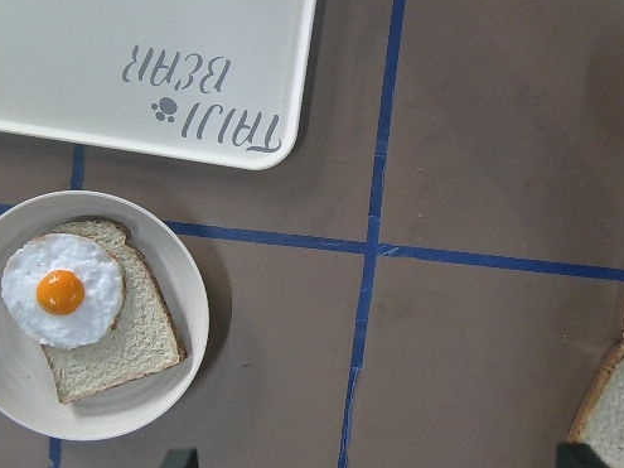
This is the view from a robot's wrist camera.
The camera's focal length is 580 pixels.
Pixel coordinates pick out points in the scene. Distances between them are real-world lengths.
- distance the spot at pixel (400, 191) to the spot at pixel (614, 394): 24.3 centimeters
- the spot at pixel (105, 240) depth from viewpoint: 46.9 centimeters
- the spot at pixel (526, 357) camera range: 49.1 centimeters
